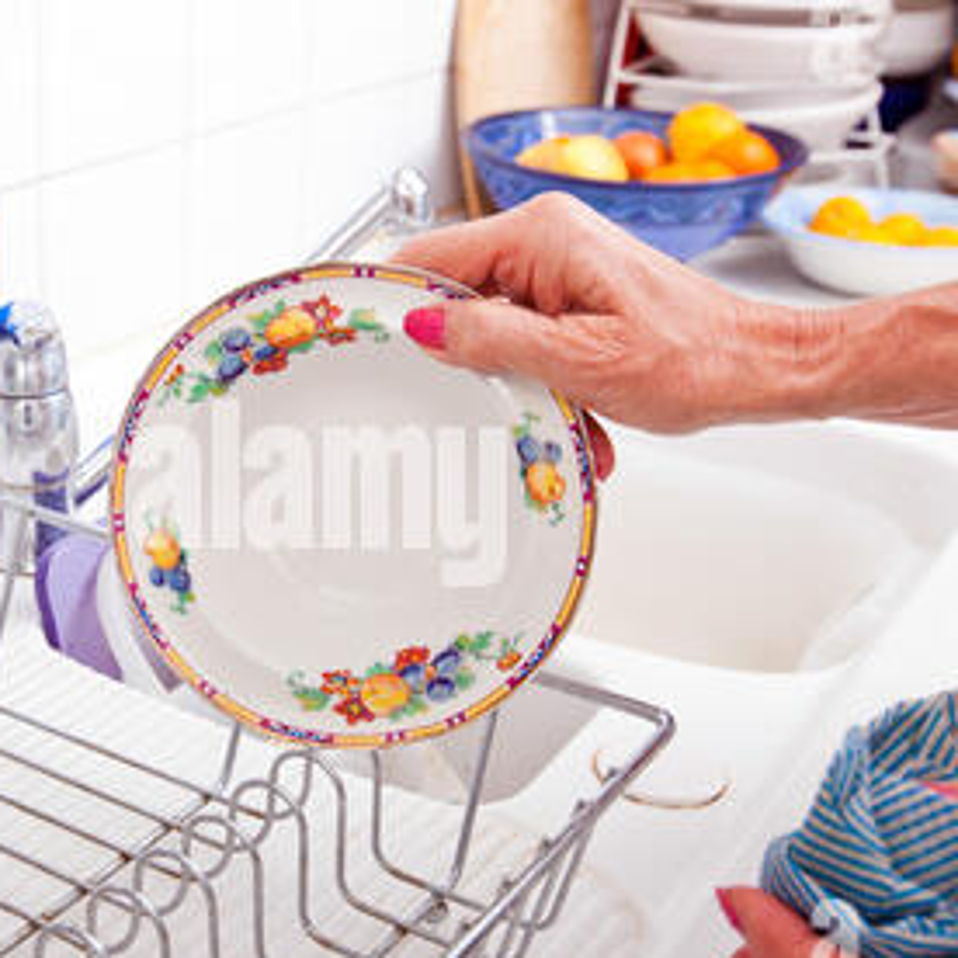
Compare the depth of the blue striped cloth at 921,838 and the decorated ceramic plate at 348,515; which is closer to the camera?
The blue striped cloth

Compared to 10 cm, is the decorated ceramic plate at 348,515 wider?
Yes

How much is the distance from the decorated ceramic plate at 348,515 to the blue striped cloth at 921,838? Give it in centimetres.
About 28.4 cm

